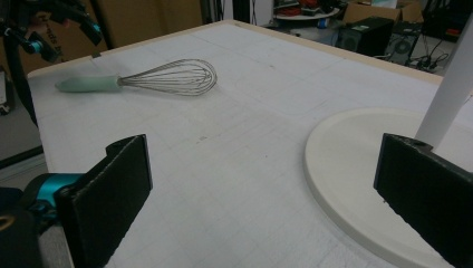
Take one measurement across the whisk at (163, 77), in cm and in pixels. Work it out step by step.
Real span ≈ 25.1 cm
Endpoints: (71, 77), (216, 77)
Span in pixels = 216 - 71 = 145 px
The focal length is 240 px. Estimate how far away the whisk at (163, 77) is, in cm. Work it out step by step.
Depth = focal length × real span / span in pixels = 240 × 25.1 / 145 = 41.5 cm
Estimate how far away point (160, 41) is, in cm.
61.2
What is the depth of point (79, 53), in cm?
166.6
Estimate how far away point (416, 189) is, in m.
0.075
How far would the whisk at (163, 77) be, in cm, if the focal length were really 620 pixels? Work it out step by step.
Depth = focal length × real span / span in pixels = 620 × 25.1 / 145 = 107.3 cm
